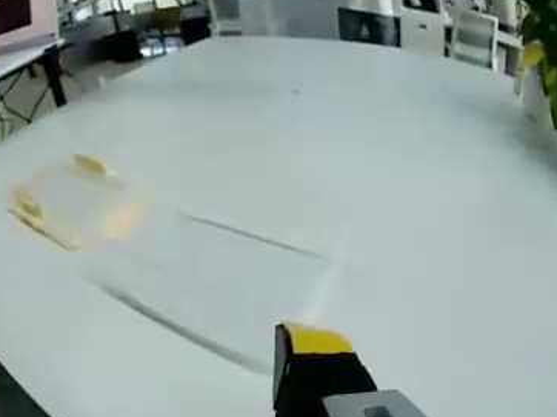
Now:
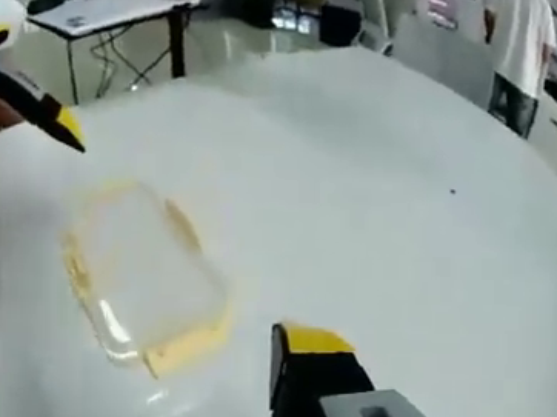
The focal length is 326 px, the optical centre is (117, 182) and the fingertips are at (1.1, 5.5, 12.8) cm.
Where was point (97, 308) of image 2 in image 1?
[50, 228]
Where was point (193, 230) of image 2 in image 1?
[98, 164]
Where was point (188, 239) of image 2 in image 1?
[96, 171]
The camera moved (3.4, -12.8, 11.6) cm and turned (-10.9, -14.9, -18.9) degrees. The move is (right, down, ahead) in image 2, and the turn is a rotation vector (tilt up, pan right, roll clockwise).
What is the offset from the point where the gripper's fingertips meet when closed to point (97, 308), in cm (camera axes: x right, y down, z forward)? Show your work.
Same point in image 1: (50, 228)
Lens distortion: small
With the camera's turn undone = (50, 228) rotated by (10.9, 14.9, 18.9) degrees = (134, 156)
Disparity in y = 156 - 308 = -152 px
Pixels from centre = 156 - 182 = -26 px
Depth = (focal length · move down - pixels from centre · move ahead) / disparity = (326 · (-12.8) - (-26) · 11.6) / (-152) = (-4172.8 - (-301.6)) / (-152) = -3871.2 / (-152) = 25.5 cm
Right of the camera ≈ -1.7 cm
Down from the camera ≈ 10.4 cm
Offset = (right, down, depth) - fingertips = (-1.7, 10.4, 25.5) - (1.1, 5.5, 12.8) = (-2.8, 4.9, 12.7) cm
If I closed now, would that point be between the fingertips? no
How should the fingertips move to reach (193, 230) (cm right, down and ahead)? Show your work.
Same point in image 1: (98, 164)
Lens distortion: small
With the camera's turn undone = (98, 164) rotated by (10.9, 14.9, 18.9) degrees = (201, 109)
Disparity in y = 109 - 230 = -121 px
Pixels from centre = 109 - 182 = -73 px
Depth = (focal length · move down - pixels from centre · move ahead) / disparity = (326 · (-12.8) - (-73) · 11.6) / (-121) = (-4172.8 - (-846.8)) / (-121) = -3326 / (-121) = 27.5 cm
Right of the camera = (x - centre x) · depth / focal length = (193 - 117) · 27.5 / 326 = 6.4 cm
Down from the camera = (y - centre y) · depth / focal length = (230 - 182) · 27.5 / 326 = 4.0 cm
Offset = (right, down, depth) - fingertips = (6.4, 4.0, 27.5) - (1.1, 5.5, 12.8) = (5.3, -1.5, 14.7) cm
If I closed now, would that point be between the fingertips? no
